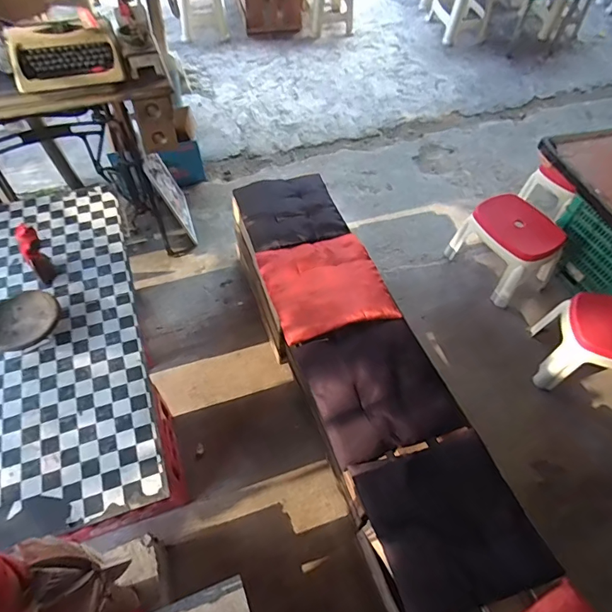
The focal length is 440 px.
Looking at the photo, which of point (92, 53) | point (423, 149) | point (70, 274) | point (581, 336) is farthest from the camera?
point (423, 149)

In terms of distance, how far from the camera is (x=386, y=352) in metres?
1.24

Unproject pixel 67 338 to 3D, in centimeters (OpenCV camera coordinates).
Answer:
(-58.8, 7.9, 108.1)

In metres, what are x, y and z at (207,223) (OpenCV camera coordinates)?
(-0.465, -0.391, 2.073)

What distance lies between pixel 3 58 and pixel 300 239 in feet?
3.40

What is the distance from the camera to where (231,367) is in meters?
1.69

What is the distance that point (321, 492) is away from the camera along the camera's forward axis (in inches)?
55.74

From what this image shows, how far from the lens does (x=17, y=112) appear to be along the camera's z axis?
4.317 ft

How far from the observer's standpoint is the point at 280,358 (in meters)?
1.65

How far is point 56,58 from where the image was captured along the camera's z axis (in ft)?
4.22

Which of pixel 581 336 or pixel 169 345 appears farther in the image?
pixel 169 345

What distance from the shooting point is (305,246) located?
148.8cm

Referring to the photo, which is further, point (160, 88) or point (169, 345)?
point (169, 345)

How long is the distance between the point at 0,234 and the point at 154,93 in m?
0.63

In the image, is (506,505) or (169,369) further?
(169,369)

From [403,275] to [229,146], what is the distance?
4.059 feet

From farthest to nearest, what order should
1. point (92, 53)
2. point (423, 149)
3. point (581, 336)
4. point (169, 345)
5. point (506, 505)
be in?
point (423, 149), point (169, 345), point (581, 336), point (92, 53), point (506, 505)

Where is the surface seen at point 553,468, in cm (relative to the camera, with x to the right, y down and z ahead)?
(87.3, 57.4, 154.7)

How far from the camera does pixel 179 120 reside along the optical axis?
2230mm

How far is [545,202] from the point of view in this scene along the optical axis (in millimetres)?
2022

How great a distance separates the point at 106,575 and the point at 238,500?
74.7 centimetres

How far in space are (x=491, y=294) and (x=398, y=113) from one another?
1.38 m

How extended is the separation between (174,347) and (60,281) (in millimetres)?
593
